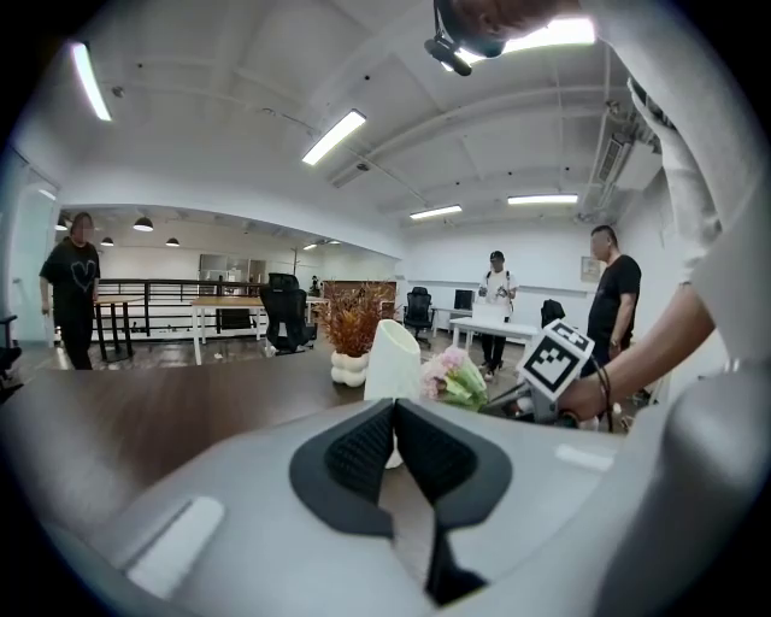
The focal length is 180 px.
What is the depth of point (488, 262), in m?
3.963
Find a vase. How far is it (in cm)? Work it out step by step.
Location: (392, 362)
Endpoints: (370, 359), (419, 359)
Size in pixels = 419 - 370 = 49 px
Physical size ≈ 6.1 cm
Distance from the camera = focal length * physical size / size in pixels = 180 * 6.1 / 49 = 22.4 cm
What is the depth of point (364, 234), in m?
4.340
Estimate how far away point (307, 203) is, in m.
3.176
